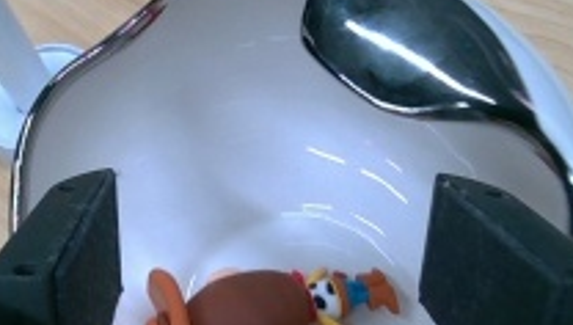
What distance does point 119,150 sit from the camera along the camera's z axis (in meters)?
0.16

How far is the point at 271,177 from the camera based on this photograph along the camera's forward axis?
18.0 centimetres

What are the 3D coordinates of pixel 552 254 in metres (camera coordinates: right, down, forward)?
(0.033, 0.012, 0.078)

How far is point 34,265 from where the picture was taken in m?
0.07

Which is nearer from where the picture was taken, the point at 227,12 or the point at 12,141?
the point at 227,12

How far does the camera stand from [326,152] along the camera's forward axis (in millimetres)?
175

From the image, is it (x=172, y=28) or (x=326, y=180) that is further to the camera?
(x=326, y=180)

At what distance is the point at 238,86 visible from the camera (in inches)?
6.64

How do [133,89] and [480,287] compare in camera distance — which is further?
[133,89]

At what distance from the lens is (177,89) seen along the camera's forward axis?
6.54 inches

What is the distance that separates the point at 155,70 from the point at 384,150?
66 millimetres

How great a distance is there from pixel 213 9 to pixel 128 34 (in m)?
0.02

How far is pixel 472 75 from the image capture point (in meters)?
0.10

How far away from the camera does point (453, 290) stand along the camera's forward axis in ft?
0.31

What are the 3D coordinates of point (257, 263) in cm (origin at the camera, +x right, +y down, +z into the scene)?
(-0.9, 3.1, 18.2)

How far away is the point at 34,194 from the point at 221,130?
0.06m

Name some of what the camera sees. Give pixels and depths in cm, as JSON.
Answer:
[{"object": "shiny bowl", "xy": [414, 48], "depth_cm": 10.1}, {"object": "keychain", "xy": [249, 323], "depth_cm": 15.3}]
